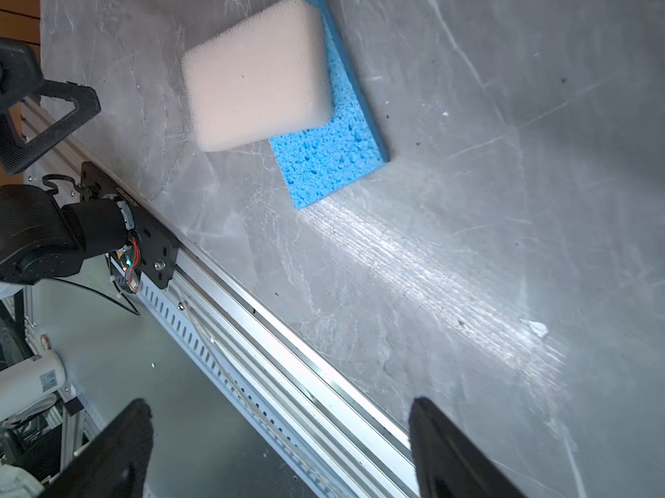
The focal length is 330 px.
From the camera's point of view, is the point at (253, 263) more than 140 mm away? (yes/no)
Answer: Yes
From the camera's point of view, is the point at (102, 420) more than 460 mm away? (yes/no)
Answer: Yes
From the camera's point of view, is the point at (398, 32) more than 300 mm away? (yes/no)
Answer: No
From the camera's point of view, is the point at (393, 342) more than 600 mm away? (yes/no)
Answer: No
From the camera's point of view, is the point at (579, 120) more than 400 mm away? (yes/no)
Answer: No
